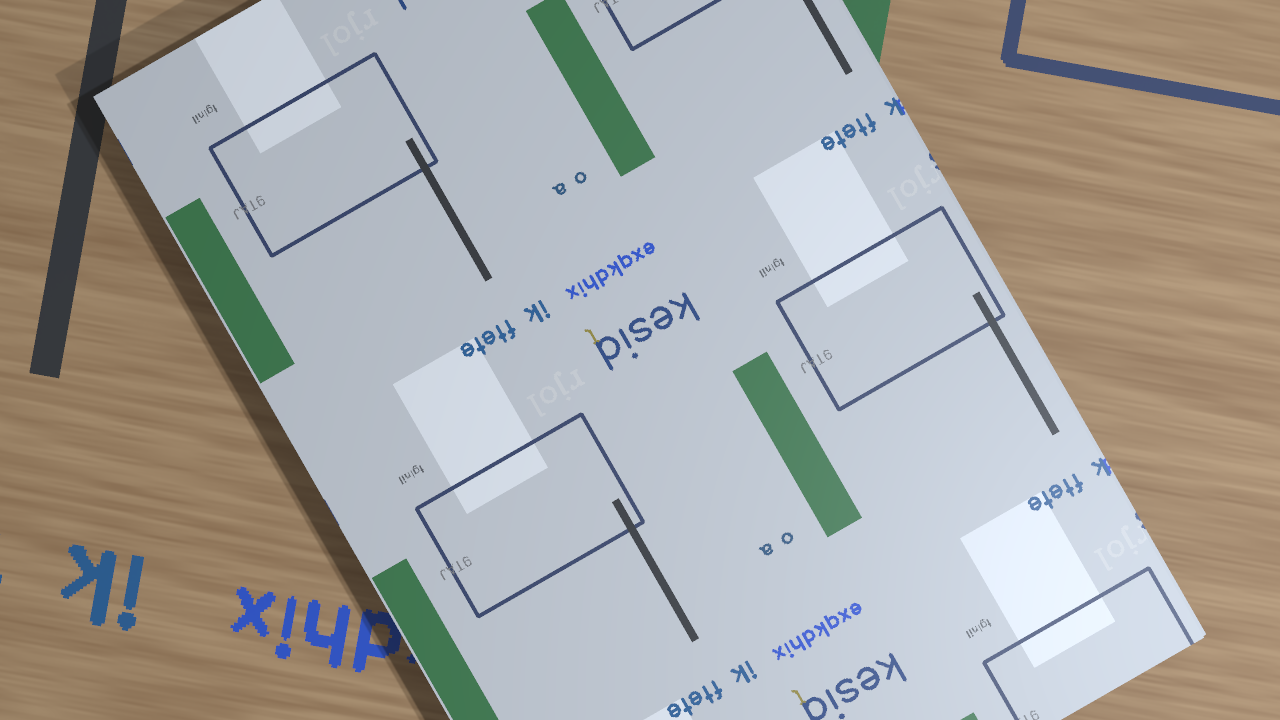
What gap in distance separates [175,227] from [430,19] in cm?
7.1

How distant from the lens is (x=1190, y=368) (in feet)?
1.065

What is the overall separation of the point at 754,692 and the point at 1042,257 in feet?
0.396

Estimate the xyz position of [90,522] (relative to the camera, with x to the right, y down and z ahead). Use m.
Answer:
(-0.128, 0.038, 0.325)

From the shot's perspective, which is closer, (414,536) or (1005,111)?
(414,536)

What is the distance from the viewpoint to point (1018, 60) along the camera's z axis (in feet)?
1.066

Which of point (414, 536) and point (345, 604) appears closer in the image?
point (414, 536)

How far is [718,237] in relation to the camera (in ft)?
0.985

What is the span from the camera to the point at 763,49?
300mm

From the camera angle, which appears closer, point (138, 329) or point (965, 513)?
point (965, 513)

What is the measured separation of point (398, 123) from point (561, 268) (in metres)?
0.047

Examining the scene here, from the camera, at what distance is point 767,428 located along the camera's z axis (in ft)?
0.985

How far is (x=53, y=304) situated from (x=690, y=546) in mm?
159

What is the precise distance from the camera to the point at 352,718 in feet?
1.065

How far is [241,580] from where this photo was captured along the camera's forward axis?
1.065 ft

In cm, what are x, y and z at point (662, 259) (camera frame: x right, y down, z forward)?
(0.5, -2.2, 30.0)

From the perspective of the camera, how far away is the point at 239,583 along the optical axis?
32.5cm

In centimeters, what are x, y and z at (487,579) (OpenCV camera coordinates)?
(-3.3, 4.7, 30.0)

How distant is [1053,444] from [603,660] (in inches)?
4.24

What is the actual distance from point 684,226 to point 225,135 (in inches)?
3.98

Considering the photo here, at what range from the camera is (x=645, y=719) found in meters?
0.300
